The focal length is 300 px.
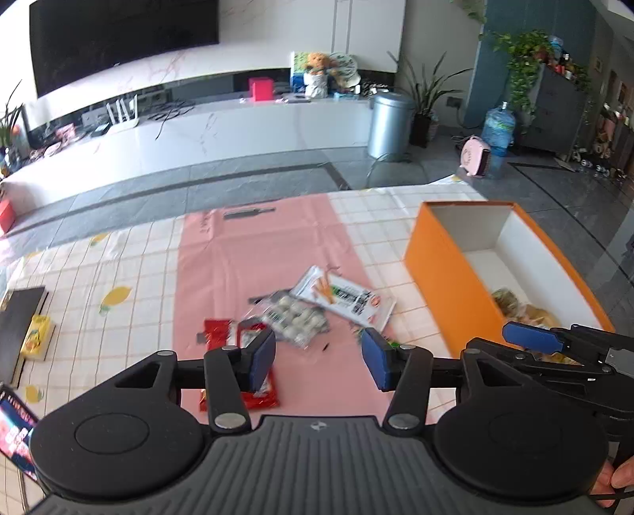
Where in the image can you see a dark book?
(18, 317)

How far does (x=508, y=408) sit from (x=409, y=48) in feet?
7.340

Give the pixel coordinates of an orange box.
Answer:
[440,273]

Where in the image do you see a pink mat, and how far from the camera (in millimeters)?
[258,254], 465 millimeters

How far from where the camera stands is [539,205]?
1.508 metres

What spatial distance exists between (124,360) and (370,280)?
372 millimetres

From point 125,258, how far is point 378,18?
1958mm

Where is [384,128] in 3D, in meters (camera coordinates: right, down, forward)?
(0.383, -0.780, 1.550)

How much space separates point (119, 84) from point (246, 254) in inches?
64.99

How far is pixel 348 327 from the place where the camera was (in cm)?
38.0

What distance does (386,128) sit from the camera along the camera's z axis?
1546 mm

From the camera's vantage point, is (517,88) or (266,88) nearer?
(266,88)

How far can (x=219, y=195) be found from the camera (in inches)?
51.65

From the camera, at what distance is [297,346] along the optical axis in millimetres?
350

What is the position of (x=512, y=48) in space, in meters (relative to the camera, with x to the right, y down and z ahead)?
(1.550, -1.718, 1.476)

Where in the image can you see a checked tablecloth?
[119, 277]

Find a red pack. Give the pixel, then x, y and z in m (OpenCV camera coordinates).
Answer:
[216,333], at (-0.123, 0.084, 0.338)

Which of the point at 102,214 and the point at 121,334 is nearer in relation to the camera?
the point at 121,334

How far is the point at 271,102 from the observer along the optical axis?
4.910ft

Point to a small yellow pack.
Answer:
[38,337]

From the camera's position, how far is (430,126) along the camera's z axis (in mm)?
1837

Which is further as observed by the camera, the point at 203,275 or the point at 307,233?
the point at 307,233

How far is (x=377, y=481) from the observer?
0.137ft
